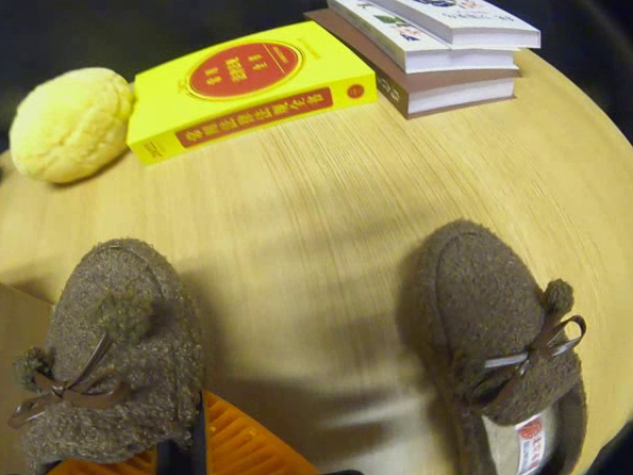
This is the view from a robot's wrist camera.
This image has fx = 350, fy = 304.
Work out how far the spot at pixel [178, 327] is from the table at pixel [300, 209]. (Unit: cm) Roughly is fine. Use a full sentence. The segment joining the spot at pixel [178, 327] and the table at pixel [300, 209] has a length of 17 centimetres.
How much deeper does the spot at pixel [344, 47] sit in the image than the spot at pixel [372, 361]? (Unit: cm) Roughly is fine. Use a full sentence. Measured from the camera, the spot at pixel [344, 47] sits behind the spot at pixel [372, 361] by 13 centimetres.
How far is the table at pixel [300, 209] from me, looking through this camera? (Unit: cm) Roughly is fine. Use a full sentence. The table at pixel [300, 209] appears at a camera distance of 28 centimetres.
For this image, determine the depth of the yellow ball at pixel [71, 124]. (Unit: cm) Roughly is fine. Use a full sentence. Along the camera's viewing axis, the yellow ball at pixel [71, 124] is 27 centimetres out.
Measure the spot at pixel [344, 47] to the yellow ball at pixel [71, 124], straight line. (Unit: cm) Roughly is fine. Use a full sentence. The actual distance between the spot at pixel [344, 47] and the yellow ball at pixel [71, 124] is close to 31 centimetres.
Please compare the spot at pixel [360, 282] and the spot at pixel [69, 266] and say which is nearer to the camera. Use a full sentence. In this photo, of the spot at pixel [360, 282] and the spot at pixel [69, 266], the one closer to the camera is the spot at pixel [360, 282].
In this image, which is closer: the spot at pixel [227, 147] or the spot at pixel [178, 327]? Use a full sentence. Of the spot at pixel [227, 147] and the spot at pixel [178, 327], nearest the camera position is the spot at pixel [178, 327].
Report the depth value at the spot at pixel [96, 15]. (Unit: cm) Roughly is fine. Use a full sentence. The spot at pixel [96, 15] lies at roughly 35 centimetres from the camera.
